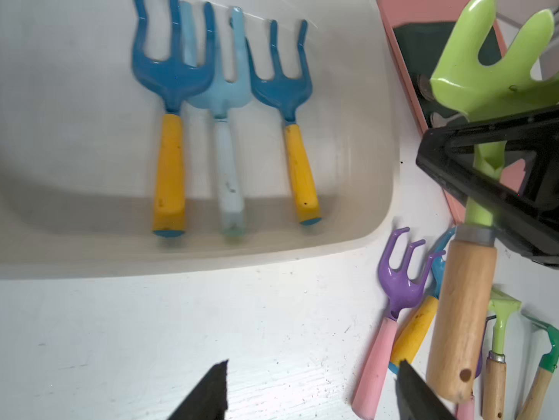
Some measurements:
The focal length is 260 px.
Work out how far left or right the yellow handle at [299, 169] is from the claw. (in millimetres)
left by 13 millimetres
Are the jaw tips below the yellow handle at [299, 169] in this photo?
yes
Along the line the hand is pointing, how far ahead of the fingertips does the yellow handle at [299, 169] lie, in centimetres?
20.9 centimetres
